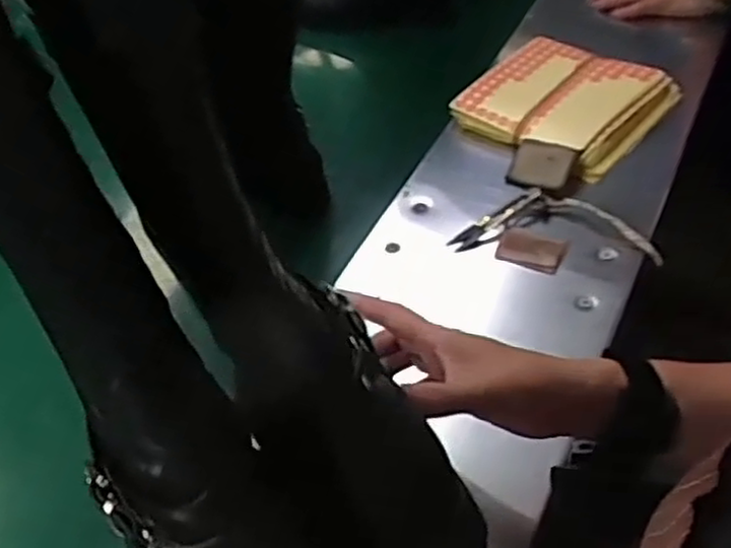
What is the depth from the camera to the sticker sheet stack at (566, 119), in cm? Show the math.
Edge pixels: (513, 181), (641, 64)
Real size across the view: about 19.4 cm
Apparent size = sqrt((641 - 513)^2 + (181 - 64)^2) = 173 px
Focal length: about 750 px
Depth = focal length * real size / apparent size = 750 * 19.4 / 173 = 84.1 cm
